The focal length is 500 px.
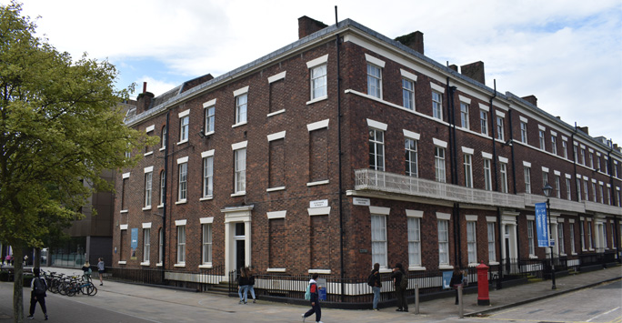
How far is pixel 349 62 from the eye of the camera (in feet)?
64.9

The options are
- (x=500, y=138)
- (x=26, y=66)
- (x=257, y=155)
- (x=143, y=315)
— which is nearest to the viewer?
(x=26, y=66)

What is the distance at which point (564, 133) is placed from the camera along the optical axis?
3819cm

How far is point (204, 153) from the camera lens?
26594 millimetres

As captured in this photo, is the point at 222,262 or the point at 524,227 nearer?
the point at 222,262

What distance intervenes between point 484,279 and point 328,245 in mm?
5819

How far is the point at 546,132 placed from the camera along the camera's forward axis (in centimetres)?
3541

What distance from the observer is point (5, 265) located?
4812 centimetres

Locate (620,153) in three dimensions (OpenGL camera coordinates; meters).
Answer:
(30.84, 0.82, -49.62)

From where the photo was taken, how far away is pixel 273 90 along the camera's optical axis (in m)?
23.0

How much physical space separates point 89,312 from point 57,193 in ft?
15.5

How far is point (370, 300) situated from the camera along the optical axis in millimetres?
18828

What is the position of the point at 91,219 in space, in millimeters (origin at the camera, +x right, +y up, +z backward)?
(-19322, -5121, -43844)

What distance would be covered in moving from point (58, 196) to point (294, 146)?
31.5ft

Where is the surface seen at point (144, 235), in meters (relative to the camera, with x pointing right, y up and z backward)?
(-10.45, -4.61, -31.22)

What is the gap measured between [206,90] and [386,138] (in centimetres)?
1099

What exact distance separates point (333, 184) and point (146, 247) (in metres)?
16.5

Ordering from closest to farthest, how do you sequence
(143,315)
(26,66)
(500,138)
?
1. (26,66)
2. (143,315)
3. (500,138)

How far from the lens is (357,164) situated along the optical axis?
19375 mm

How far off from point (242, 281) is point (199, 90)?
39.7 feet

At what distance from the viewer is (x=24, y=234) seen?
46.2 feet

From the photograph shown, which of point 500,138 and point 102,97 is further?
point 500,138

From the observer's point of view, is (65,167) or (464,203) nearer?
(65,167)
